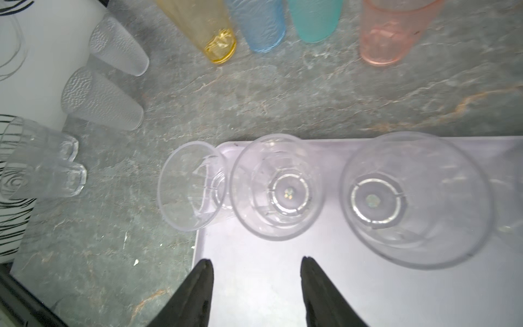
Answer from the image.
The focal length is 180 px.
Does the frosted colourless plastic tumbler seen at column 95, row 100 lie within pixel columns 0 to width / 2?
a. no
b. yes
b.

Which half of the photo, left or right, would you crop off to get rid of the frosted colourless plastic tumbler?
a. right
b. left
b.

